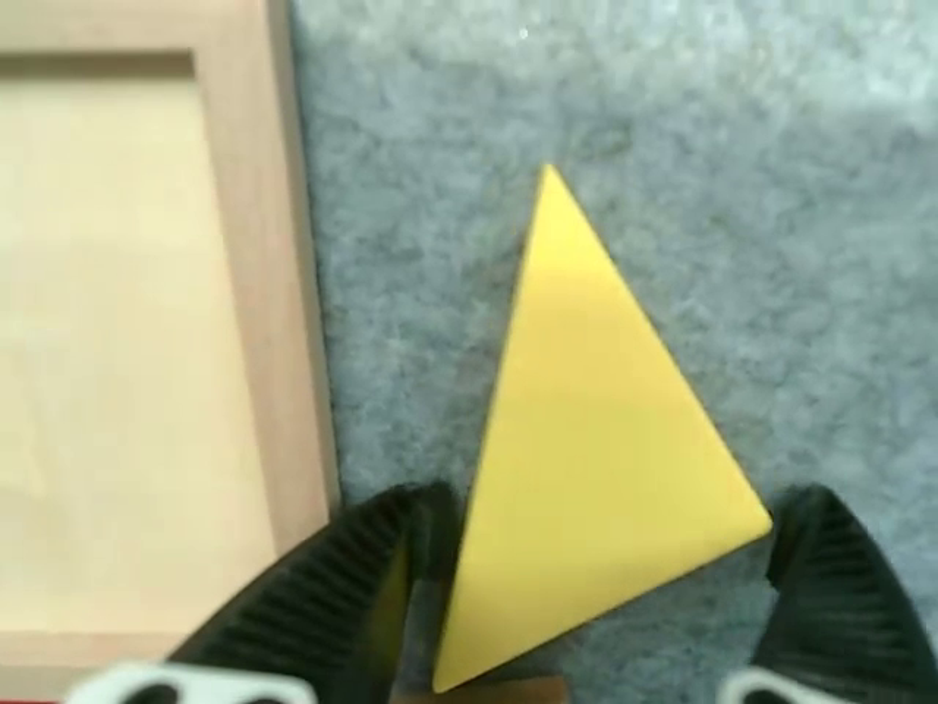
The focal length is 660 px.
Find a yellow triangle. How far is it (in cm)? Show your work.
Position in the image: (610, 490)
Opposite edges: (489, 427), (746, 482)
Size in the image = sqrt((746 - 489)**2 + (482 - 427)**2) = 263 px
True size ~ 4.0 cm
Depth = focal length * true size / size in the image = 660 * 4.0 / 263 = 10.0 cm
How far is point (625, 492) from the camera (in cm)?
10.3
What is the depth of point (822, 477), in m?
0.113
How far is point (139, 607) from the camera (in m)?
0.124
